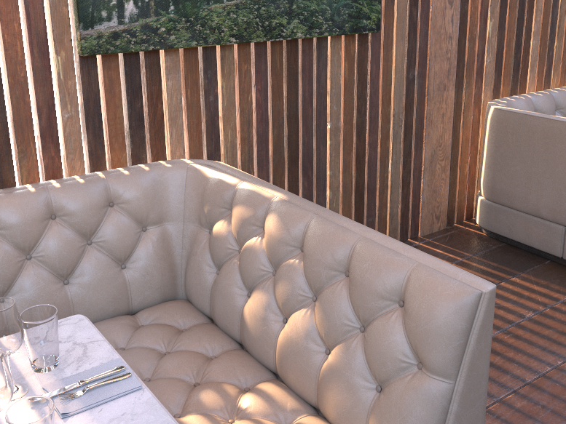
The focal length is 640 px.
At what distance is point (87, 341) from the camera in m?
1.85

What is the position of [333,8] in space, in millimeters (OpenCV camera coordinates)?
(258, -1044, 3230)

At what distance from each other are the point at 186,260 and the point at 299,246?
75 centimetres

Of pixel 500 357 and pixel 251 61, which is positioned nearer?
pixel 500 357

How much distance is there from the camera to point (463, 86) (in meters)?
4.10

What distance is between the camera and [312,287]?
2.17 metres

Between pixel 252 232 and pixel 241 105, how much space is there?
92 centimetres

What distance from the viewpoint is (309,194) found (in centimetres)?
359

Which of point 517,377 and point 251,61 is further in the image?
point 251,61

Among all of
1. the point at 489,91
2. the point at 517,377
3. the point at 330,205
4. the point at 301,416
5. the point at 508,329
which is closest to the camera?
the point at 301,416

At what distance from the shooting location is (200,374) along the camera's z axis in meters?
2.36

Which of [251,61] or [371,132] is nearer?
[251,61]

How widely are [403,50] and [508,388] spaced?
1.94 m

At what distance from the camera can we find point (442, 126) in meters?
4.06

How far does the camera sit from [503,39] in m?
4.17

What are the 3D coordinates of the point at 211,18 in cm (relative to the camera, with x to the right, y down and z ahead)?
(-32, -88, 286)

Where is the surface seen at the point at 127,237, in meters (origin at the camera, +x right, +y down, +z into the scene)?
(-0.65, 0.10, 2.70)

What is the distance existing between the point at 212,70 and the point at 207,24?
237 millimetres

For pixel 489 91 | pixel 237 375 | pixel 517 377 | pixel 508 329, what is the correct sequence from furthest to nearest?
1. pixel 489 91
2. pixel 508 329
3. pixel 517 377
4. pixel 237 375

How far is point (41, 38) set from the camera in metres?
2.54

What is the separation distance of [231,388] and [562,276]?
89.8 inches

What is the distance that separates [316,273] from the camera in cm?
214

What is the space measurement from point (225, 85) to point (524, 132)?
1.85 m
